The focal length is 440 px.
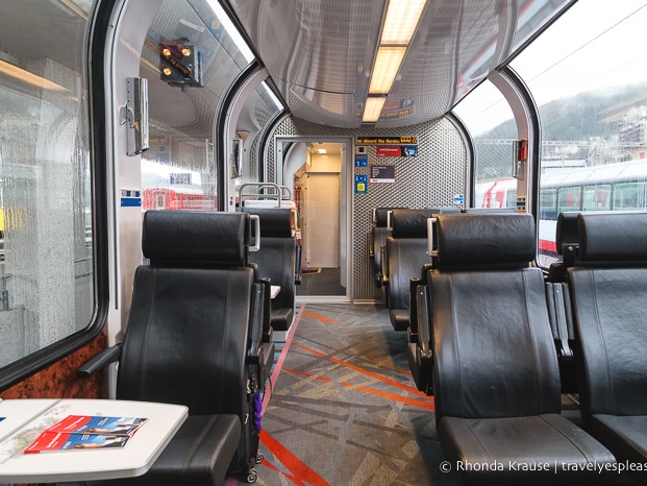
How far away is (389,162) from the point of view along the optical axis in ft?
21.2

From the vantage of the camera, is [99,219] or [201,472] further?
[99,219]

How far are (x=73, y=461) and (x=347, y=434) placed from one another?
6.48 ft

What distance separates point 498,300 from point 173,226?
5.53ft

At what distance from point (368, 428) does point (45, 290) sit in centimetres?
202

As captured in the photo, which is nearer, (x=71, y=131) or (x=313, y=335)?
(x=71, y=131)

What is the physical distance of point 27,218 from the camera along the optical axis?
5.95ft

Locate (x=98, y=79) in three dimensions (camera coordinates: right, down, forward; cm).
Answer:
(-112, -81, 219)

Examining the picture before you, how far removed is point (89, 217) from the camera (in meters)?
2.19

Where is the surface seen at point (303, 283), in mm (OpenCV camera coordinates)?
(-330, 678, 7371)

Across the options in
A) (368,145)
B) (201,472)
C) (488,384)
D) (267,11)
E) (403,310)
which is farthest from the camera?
(368,145)

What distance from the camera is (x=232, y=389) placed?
2.07 meters

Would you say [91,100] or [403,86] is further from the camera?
[403,86]

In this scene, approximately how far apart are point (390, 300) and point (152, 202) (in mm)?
2326

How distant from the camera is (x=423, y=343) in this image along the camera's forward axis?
214 cm

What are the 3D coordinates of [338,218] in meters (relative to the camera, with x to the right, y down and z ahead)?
(0.25, -0.42, 7.45)

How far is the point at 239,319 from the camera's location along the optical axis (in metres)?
2.16

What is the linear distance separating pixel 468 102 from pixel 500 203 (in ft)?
4.90

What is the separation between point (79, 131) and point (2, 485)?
5.11 feet

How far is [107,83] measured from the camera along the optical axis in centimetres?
222

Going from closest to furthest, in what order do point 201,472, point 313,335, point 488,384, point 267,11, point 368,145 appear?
point 201,472 → point 488,384 → point 267,11 → point 313,335 → point 368,145

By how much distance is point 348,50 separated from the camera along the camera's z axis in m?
3.27

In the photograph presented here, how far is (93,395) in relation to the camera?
2.17m
